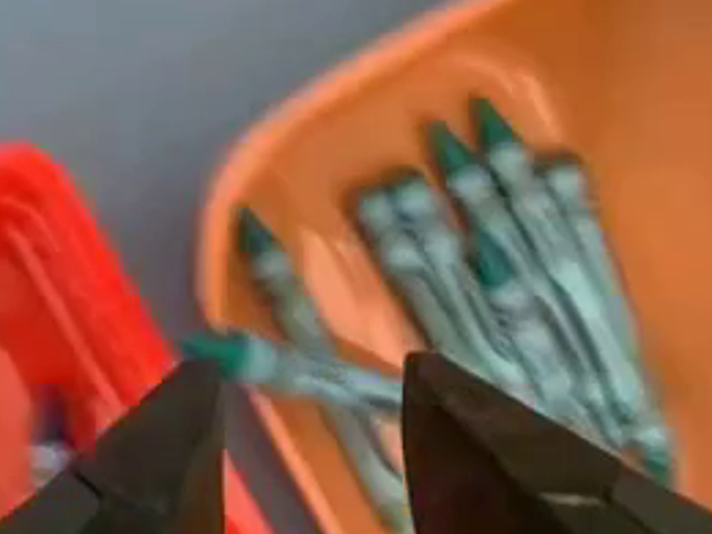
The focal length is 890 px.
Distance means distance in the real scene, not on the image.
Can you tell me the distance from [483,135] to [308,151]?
0.039 m

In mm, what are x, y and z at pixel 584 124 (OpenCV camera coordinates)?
(48, -31, 203)

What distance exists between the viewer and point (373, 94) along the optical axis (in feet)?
0.632

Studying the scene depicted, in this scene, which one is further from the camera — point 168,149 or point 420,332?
point 420,332

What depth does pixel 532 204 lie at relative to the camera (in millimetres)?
201

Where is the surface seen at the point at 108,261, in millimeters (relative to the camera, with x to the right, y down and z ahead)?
(-36, -1, 127)

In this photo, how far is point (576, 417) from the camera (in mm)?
215

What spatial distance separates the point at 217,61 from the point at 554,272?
0.087 m

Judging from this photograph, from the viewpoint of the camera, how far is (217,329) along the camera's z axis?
13.9 cm

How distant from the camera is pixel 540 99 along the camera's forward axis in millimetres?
204

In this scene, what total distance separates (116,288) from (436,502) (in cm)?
5.9

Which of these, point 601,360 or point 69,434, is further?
point 601,360

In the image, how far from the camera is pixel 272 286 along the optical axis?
0.185 meters

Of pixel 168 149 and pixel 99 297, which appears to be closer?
pixel 99 297

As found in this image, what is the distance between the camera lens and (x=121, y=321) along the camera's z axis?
0.131 metres

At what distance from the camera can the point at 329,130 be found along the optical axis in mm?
191

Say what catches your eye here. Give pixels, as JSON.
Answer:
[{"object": "green crayon", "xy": [283, 365]}]

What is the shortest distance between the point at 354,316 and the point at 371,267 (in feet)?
0.038
